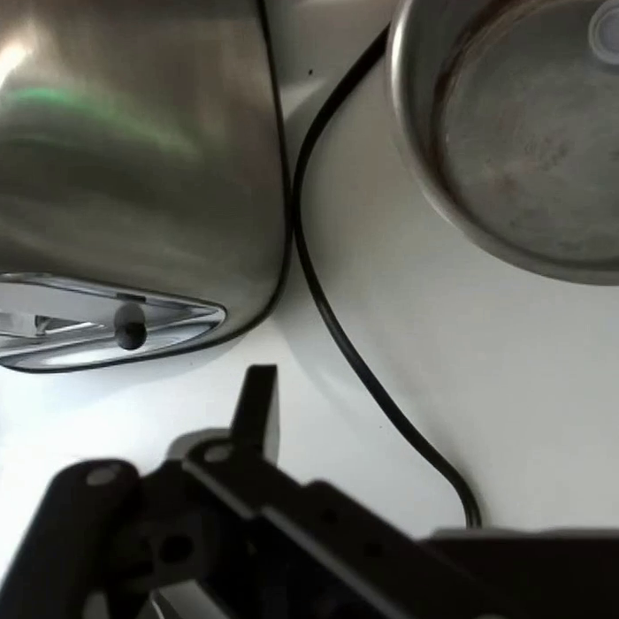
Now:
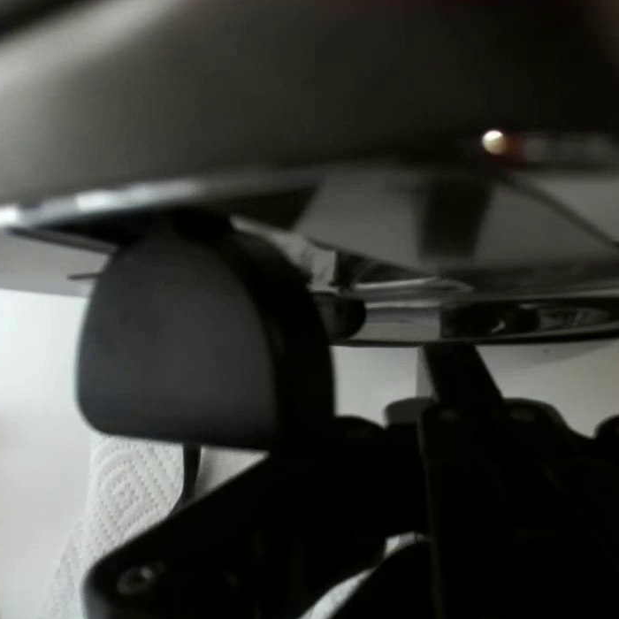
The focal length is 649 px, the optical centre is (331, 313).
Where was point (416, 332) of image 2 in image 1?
[99, 358]
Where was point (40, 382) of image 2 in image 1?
out of view
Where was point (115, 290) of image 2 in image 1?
out of view
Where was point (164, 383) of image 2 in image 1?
out of view
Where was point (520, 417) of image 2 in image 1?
on the gripper
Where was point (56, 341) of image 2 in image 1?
out of view
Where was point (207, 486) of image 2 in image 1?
out of view
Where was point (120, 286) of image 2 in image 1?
out of view
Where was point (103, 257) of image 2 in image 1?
out of view
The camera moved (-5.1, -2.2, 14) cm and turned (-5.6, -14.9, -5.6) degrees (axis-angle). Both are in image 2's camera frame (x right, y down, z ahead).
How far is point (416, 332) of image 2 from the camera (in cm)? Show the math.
In image 1: (99, 358)
Lens distortion: small
Without the rotation = (99, 358) rotated by (5.6, 14.9, 5.6) degrees = (277, 280)
Disparity in x = 277 − 416 = -139 px
Pixels from centre = 277 − 331 = -54 px
Depth = (focal length × move right − pixels from centre × move ahead) / disparity = (649 × (-5.1) − (-54) × 14) / (-139) = (-3309.9 − (-756)) / (-139) = -2553.9 / (-139) = 18.4 cm
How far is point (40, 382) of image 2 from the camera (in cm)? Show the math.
In image 1: out of view, so can't triangulate
Depth ≈ 30.0 cm
